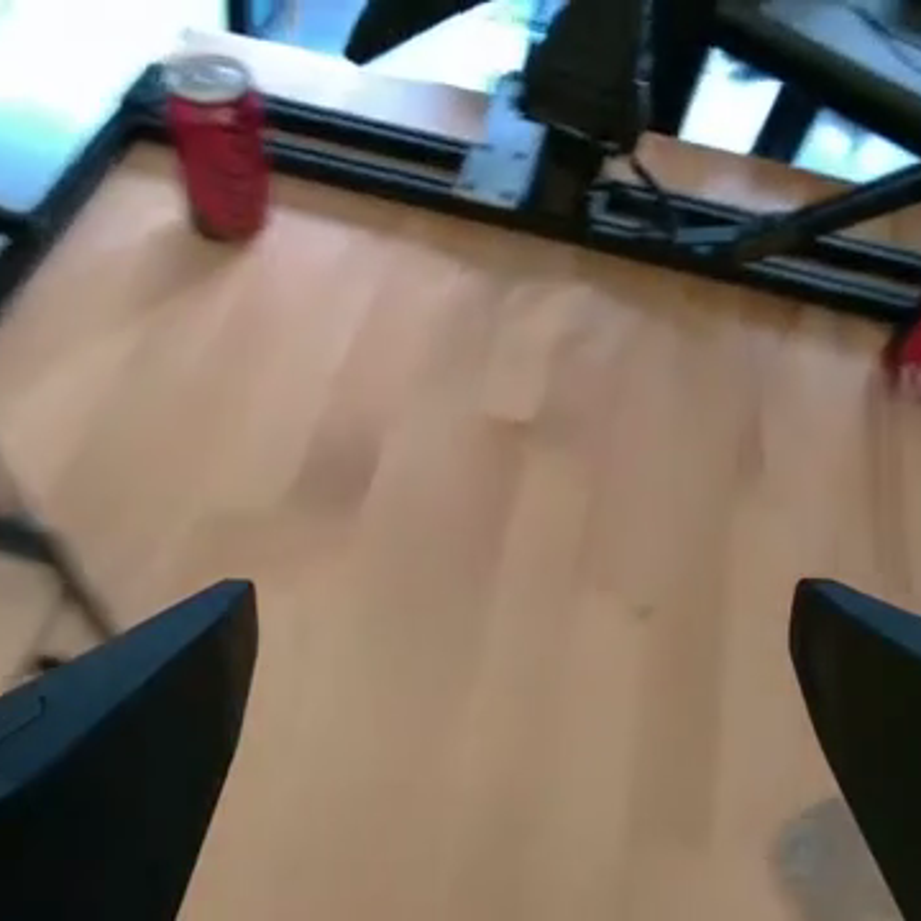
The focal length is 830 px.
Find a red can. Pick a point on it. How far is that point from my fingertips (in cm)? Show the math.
Where the fingertips would meet: pixel (516, 613), depth ≈ 11.0 cm
Red can: pixel (213, 101), depth ≈ 54.8 cm
Ahead = object depth - fingertip depth = 54.8 - 11.0 = 43.8 cm
Right of the fingertips ≈ -16.0 cm
Down from the fingertips ≈ -26.4 cm
Straight-line distance = √(ahead² + right² + down²) = √(43.8² + (-16.0)² + (-26.4)²) = 53.6 cm
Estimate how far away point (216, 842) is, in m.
0.41
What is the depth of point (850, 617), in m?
0.09
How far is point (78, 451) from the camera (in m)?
0.53
